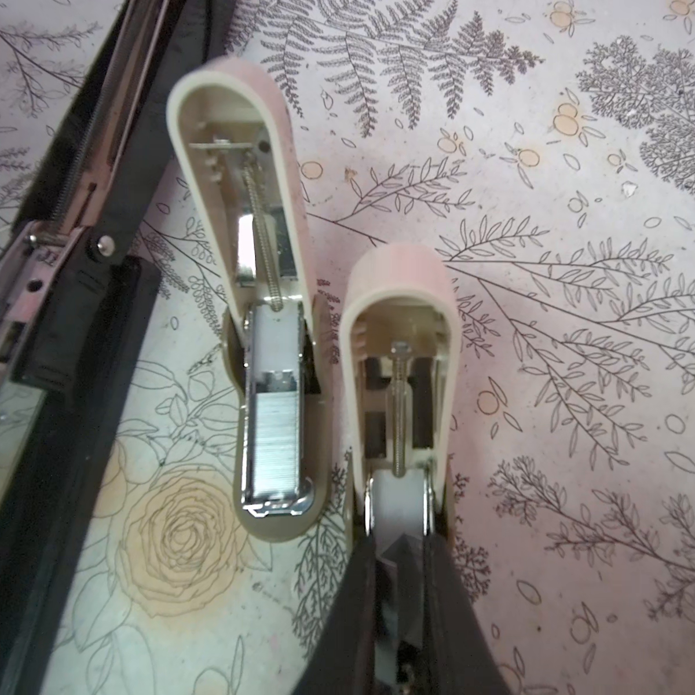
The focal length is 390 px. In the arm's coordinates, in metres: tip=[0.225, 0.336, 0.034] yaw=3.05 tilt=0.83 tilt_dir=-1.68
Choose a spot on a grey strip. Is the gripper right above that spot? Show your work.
Grey strip: at (398, 500)
Spot straight below the gripper: (397, 559)
Gap right in the image ≈ 0.001 m
Gap up in the image ≈ 0.012 m
Image right, in the arm's axes = (cos(yaw), sin(yaw)) = (cos(3.05), sin(3.05)) = (-0.996, 0.091)
Image up, in the arm's axes = (-sin(yaw), cos(yaw)) = (-0.091, -0.996)
Move = gap right × image right + gap up × image up = 0.001 × (-0.996, 0.091) + 0.012 × (-0.091, -0.996) = (-0.002, -0.012) m
Target = tip + move = (0.225, 0.336) + (-0.002, -0.012) = (0.223, 0.324) m
Distance to move = √((-0.002)² + (-0.012)²) = 0.012 m
Lined up (within 0.02 m)? 0.012 < 0.02, so yes
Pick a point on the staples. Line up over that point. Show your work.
Staples: at (271, 433)
Spot straight below the gripper: (397, 559)
Gap right in the image ≈ -0.034 m
Gap up in the image ≈ 0.029 m
Image right, in the arm's axes = (cos(yaw), sin(yaw)) = (cos(3.05), sin(3.05)) = (-0.996, 0.091)
Image up, in the arm's axes = (-sin(yaw), cos(yaw)) = (-0.091, -0.996)
Move = gap right × image right + gap up × image up = -0.034 × (-0.996, 0.091) + 0.029 × (-0.091, -0.996) = (0.031, -0.032) m
Target = tip + move = (0.225, 0.336) + (0.031, -0.032) = (0.256, 0.304) m
Distance to move = √(0.031² + (-0.032)²) = 0.045 m
Already lined up (within 0.02 m)? 0.045 ≥ 0.02, so no
